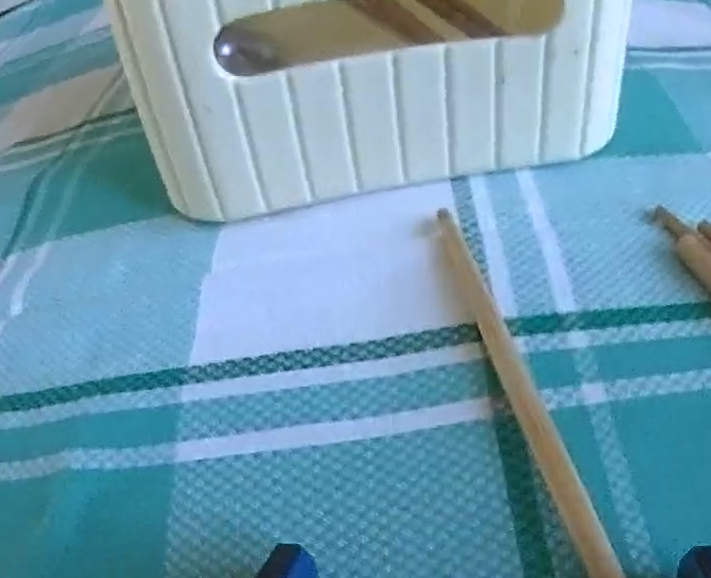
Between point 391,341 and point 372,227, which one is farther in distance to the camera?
point 372,227

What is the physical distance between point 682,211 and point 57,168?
0.256 metres

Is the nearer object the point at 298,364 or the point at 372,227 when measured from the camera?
the point at 298,364

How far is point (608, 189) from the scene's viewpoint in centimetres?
19.2

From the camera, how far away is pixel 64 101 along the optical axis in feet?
1.072

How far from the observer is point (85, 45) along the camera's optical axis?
1.312 feet

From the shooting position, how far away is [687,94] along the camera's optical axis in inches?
9.27

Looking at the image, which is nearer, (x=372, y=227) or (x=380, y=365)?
(x=380, y=365)

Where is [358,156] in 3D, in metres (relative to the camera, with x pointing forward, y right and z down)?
(0.195, 0.000, -0.041)

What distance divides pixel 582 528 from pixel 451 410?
41mm

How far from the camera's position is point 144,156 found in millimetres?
254

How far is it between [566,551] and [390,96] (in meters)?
0.133

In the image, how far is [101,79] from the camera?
0.338 meters

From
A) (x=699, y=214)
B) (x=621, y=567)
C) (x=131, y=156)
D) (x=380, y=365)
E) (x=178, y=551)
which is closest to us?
(x=621, y=567)

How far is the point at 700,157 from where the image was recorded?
201mm

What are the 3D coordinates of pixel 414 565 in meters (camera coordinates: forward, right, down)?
(0.116, 0.010, 0.054)

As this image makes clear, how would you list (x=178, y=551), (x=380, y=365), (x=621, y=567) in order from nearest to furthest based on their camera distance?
(x=621, y=567) < (x=178, y=551) < (x=380, y=365)

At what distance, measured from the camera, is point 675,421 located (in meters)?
0.128

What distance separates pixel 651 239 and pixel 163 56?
15.0 centimetres

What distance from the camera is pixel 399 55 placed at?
0.566ft

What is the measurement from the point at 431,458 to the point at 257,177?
0.347 ft

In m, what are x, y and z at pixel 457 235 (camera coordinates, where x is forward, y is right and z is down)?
(0.179, 0.028, -0.016)

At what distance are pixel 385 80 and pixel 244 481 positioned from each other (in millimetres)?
115
